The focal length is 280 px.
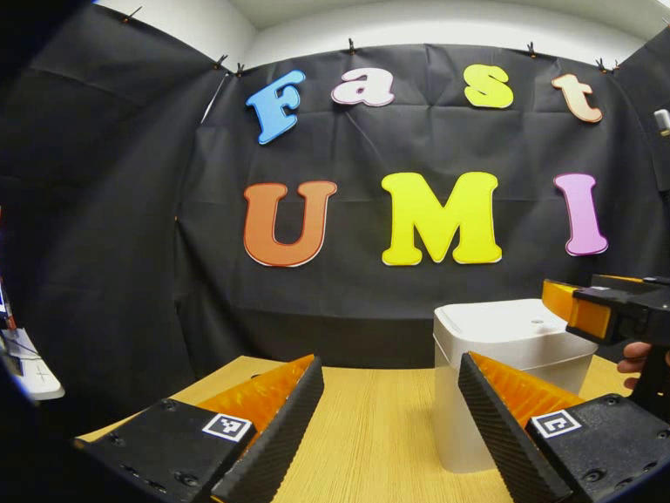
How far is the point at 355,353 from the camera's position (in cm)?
72.0

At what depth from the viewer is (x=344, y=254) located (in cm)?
76.1

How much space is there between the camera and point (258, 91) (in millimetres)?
852

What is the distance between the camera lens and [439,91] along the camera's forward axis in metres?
0.725

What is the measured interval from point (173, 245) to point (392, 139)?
0.766 meters

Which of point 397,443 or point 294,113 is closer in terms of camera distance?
point 397,443

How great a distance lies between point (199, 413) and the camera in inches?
3.04

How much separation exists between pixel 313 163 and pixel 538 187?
0.679m

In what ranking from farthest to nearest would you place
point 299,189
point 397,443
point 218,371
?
point 299,189
point 218,371
point 397,443

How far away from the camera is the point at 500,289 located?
0.658m

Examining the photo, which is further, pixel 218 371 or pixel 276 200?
pixel 276 200

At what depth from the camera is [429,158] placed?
722 millimetres

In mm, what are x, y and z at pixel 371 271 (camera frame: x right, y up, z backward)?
(97, -62, -741)

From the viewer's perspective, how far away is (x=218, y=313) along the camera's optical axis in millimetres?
811

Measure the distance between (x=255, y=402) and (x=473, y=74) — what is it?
107.6 cm

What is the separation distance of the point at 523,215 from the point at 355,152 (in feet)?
1.751

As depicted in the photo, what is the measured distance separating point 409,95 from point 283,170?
0.492m

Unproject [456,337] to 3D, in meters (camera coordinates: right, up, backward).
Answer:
(0.116, -0.099, -0.244)

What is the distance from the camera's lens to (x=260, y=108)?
0.843 m

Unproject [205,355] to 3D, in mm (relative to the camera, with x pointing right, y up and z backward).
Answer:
(-451, -385, -801)

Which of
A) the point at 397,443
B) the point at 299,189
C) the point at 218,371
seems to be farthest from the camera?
the point at 299,189

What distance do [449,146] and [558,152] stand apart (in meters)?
0.366
